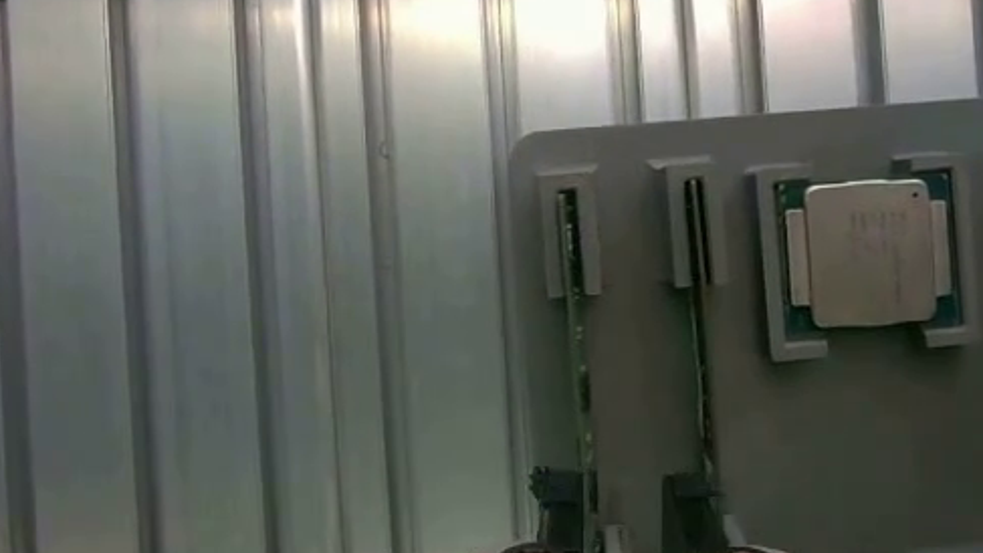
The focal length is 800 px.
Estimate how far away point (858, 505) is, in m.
0.247
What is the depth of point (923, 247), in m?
0.236
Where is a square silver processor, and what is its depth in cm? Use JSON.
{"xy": [870, 237], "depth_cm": 23.6}
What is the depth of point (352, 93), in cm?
25.3
